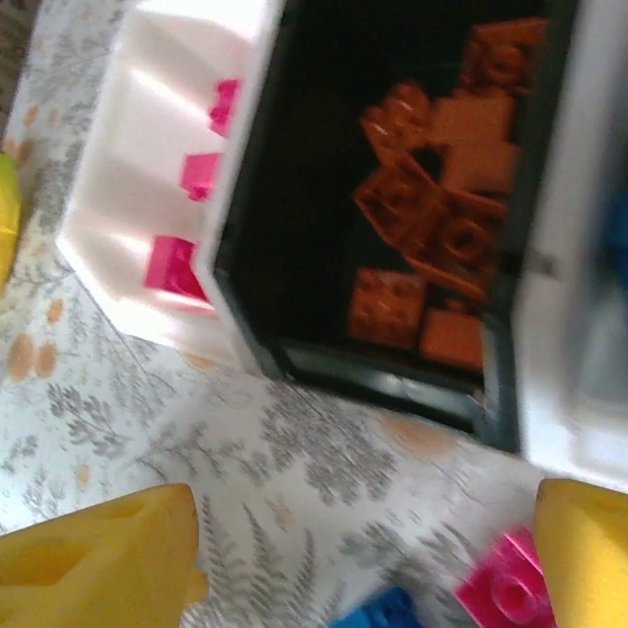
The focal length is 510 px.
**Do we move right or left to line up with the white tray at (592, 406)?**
right

